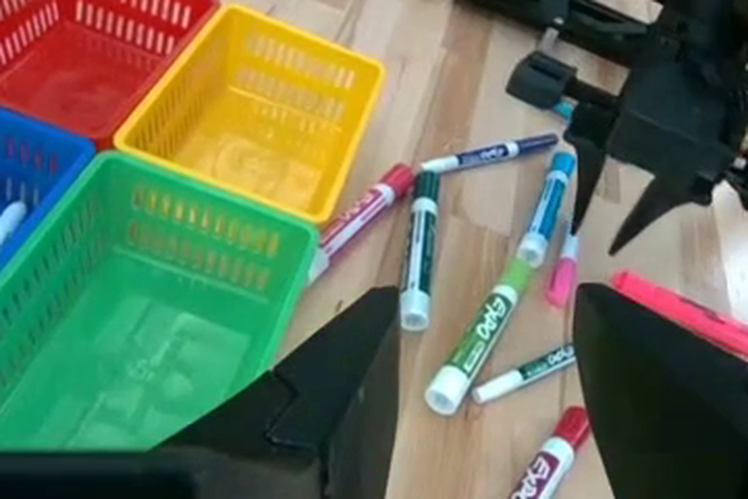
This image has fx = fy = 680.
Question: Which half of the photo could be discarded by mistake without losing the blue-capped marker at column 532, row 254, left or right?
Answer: Left.

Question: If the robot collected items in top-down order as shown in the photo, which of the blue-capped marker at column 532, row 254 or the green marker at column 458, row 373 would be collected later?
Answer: The green marker.

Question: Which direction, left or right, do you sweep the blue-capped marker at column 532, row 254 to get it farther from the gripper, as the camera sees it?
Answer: Right.

